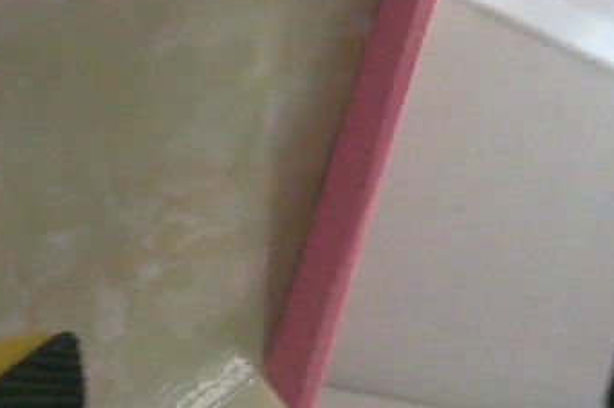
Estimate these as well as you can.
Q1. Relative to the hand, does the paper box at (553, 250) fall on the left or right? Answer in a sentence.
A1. Compared with the jaws, the paper box at (553, 250) is off to the right.

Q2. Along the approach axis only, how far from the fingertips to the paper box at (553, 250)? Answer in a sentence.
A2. The paper box at (553, 250) lies ahead of the gripper tips, along the gripper axis, by 12 cm.

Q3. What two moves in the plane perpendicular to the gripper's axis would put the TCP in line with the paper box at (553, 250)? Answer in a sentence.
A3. The in-plane displacement from the gripper axis to the paper box at (553, 250) amounts to 7 cm right and 9 cm down.

